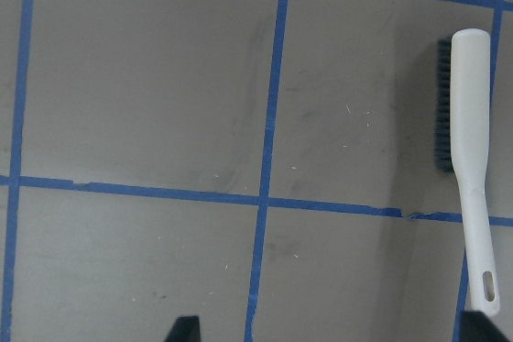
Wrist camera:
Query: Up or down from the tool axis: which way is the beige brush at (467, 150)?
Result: Up.
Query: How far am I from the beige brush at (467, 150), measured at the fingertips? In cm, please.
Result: 30.7 cm.
